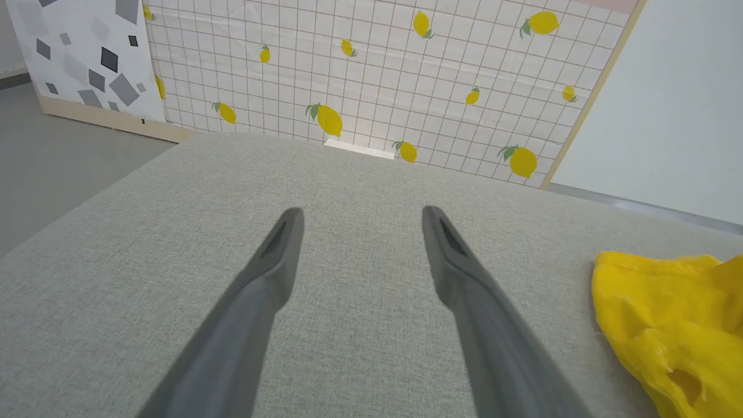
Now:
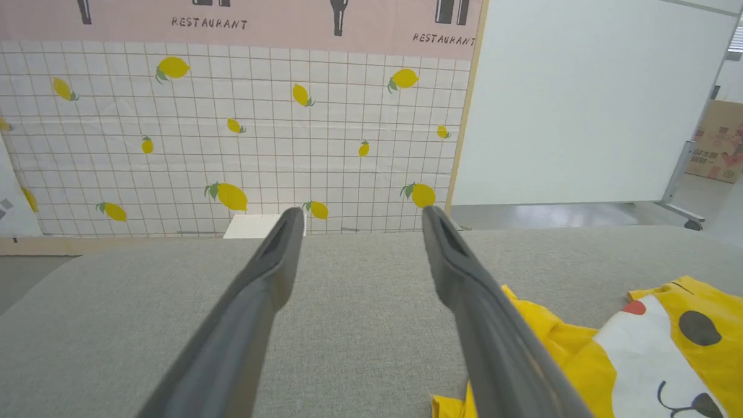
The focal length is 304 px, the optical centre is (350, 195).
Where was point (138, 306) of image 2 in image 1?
[262, 178]
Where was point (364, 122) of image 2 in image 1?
[481, 67]
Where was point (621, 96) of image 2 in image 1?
out of view
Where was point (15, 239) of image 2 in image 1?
[143, 121]
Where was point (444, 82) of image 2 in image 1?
[589, 35]
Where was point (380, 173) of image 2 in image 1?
[483, 126]
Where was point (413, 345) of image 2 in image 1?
[515, 275]
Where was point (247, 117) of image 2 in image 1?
[362, 40]
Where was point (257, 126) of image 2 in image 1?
[369, 52]
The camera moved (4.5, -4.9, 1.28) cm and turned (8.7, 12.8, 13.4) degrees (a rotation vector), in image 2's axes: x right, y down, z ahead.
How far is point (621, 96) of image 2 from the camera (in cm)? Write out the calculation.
Match in image 1: out of view, so can't triangulate
Estimated depth: about 110.6 cm
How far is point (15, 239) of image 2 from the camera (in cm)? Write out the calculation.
Match in image 1: (143, 121)
Lens distortion: too large to triangulate
Estimated depth: about 87.3 cm
